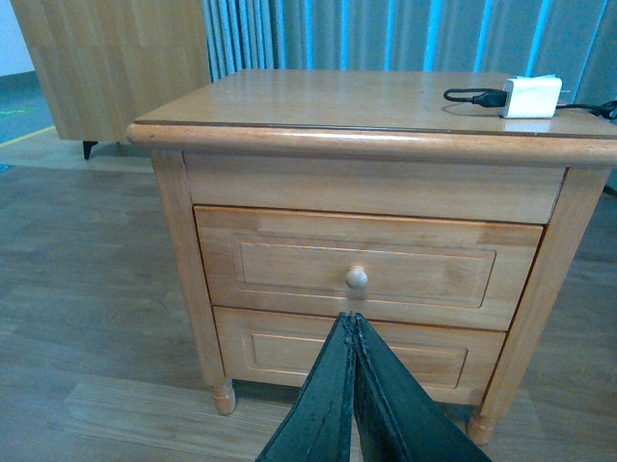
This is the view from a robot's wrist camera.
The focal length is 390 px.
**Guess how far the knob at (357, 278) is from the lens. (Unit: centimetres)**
Roughly 42 cm

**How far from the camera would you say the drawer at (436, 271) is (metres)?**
Roughly 0.42 m

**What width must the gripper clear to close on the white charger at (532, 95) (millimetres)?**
Roughly 50 mm

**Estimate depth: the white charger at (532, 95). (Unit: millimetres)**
Roughly 357 mm

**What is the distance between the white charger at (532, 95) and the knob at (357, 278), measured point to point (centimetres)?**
Roughly 25 cm

